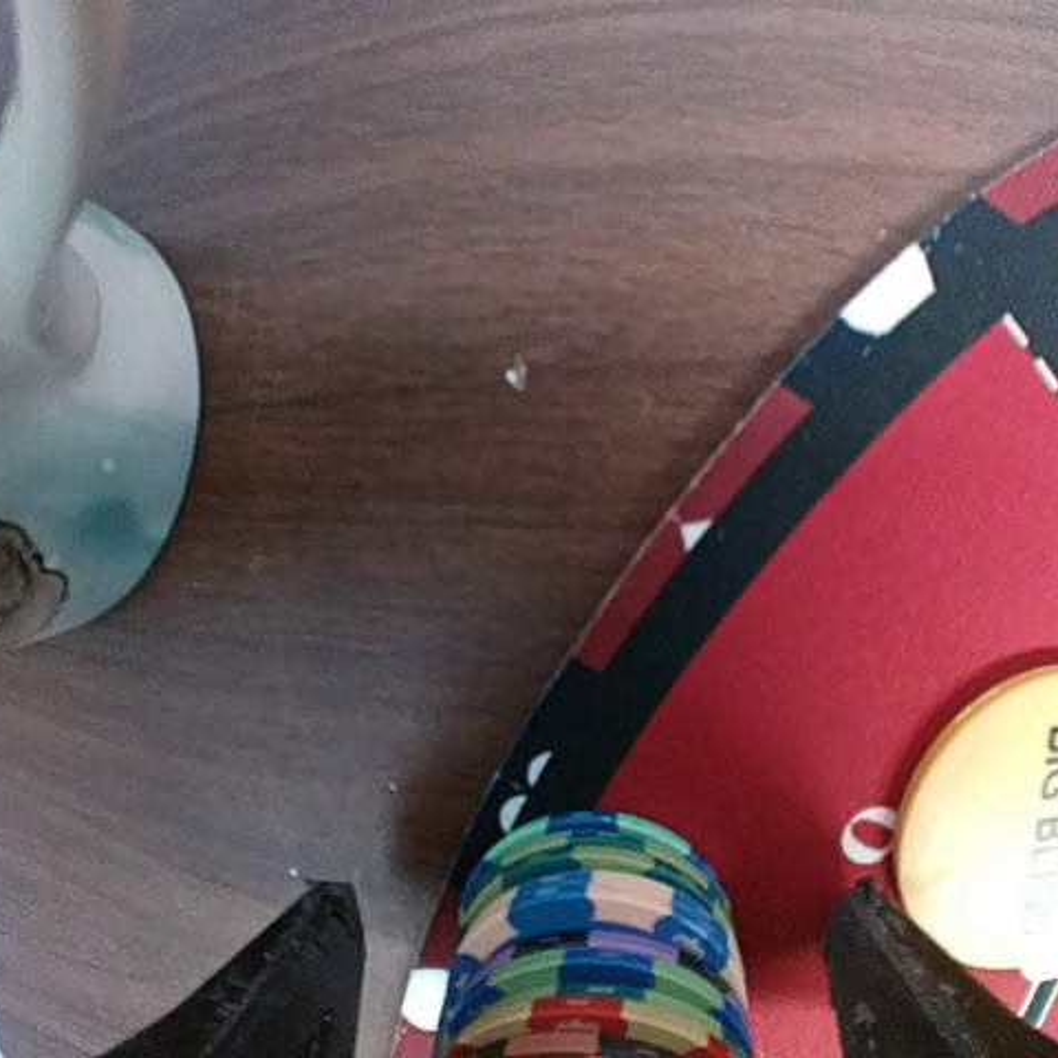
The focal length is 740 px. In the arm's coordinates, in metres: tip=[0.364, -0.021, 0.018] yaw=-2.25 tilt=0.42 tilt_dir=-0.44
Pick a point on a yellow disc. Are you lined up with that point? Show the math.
Yellow disc: at (1039, 805)
Spot straight below the gripper: (600, 905)
Gap right in the picture ≈ 0.063 m
Gap up in the picture ≈ 0.015 m
Picture right, in the arm's axes = (cos(yaw), sin(yaw)) = (cos(-2.25), sin(-2.25)) = (-0.628, -0.778)
Picture up, in the arm's axes = (-sin(yaw), cos(yaw)) = (0.778, -0.628)
Move = gap right × picture right + gap up × picture up = 0.063 × (-0.628, -0.778) + 0.015 × (0.778, -0.628) = (-0.028, -0.058) m
Target = tip + move = (0.364, -0.021) + (-0.028, -0.058) = (0.336, -0.079) m
Length of the move = √((-0.028)² + (-0.058)²) = 0.064 m
Lined up (within 0.02 m)? 0.064 ≥ 0.02, so no
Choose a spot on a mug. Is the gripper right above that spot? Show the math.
Mug: at (29, 358)
Spot straight below the gripper: (600, 905)
Gap right in the picture ≈ -0.055 m
Gap up in the picture ≈ 0.073 m
Picture right, in the arm's axes = (cos(yaw), sin(yaw)) = (cos(-2.25), sin(-2.25)) = (-0.628, -0.778)
Picture up, in the arm's axes = (-sin(yaw), cos(yaw)) = (0.778, -0.628)
Move = gap right × picture right + gap up × picture up = -0.055 × (-0.628, -0.778) + 0.073 × (0.778, -0.628) = (0.091, -0.003) m
Target = tip + move = (0.364, -0.021) + (0.091, -0.003) = (0.455, -0.024) m
Length of the move = √(0.091² + (-0.003)²) = 0.091 m
Lined up (within 0.02 m)? 0.091 ≥ 0.02, so no
